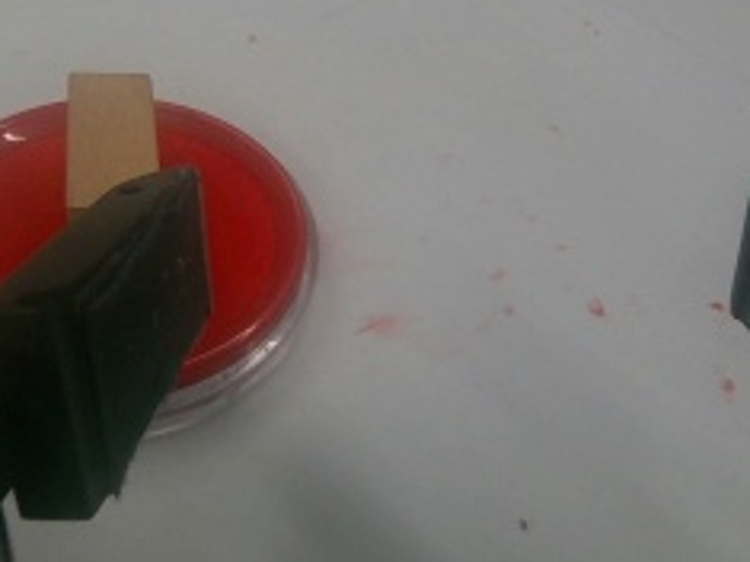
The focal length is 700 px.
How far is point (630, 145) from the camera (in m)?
0.238
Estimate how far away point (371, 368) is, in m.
0.149
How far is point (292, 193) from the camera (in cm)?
15.8
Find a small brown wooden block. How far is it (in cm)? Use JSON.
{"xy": [110, 113], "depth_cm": 12.7}
